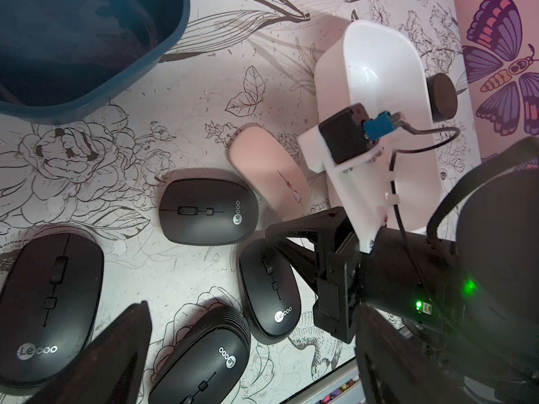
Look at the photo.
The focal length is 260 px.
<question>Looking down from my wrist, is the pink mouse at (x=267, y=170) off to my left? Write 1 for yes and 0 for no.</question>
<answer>0</answer>
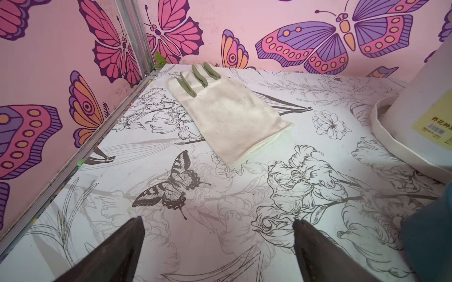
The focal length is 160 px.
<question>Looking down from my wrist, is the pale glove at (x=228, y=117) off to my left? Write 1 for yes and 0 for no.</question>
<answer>0</answer>
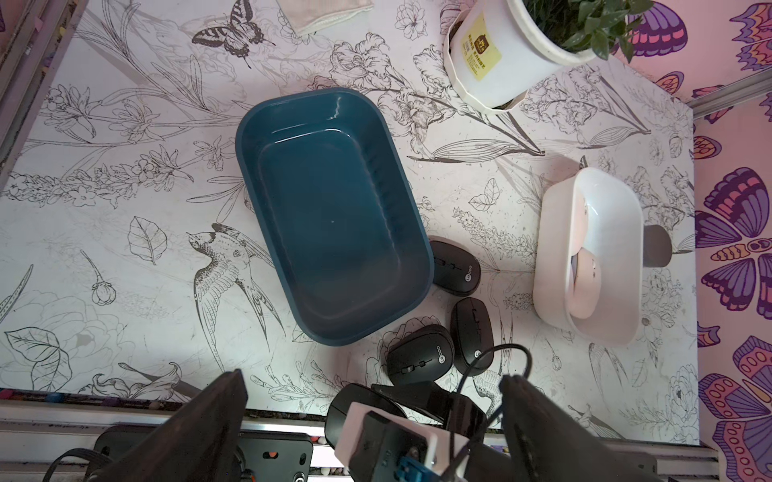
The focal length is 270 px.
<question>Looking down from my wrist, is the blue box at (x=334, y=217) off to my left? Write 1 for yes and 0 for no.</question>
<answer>1</answer>
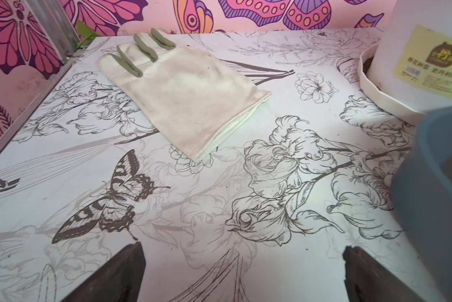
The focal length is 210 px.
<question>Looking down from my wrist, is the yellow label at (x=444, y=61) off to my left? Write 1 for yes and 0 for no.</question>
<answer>0</answer>
